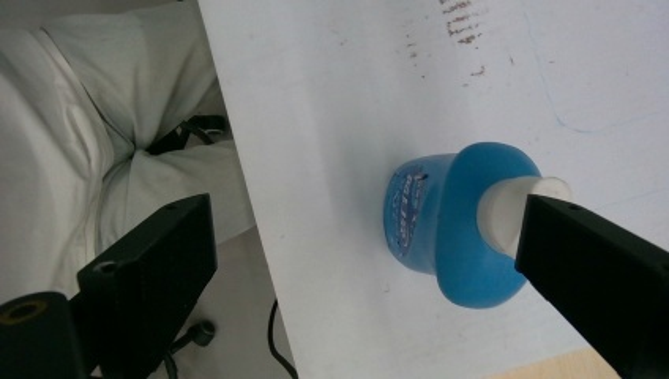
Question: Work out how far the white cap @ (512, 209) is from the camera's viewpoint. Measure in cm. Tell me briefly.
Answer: Looks like 12.8 centimeters.

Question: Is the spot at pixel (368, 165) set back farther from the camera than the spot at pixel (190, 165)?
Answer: No.

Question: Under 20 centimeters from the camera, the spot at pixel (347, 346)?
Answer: No.

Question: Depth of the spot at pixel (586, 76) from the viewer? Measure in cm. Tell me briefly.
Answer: Around 33.0 centimeters.

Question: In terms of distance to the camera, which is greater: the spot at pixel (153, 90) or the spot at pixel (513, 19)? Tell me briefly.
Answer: Probably the spot at pixel (153, 90).

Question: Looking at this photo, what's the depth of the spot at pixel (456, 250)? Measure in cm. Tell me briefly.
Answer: Somewhere near 15.6 centimeters.

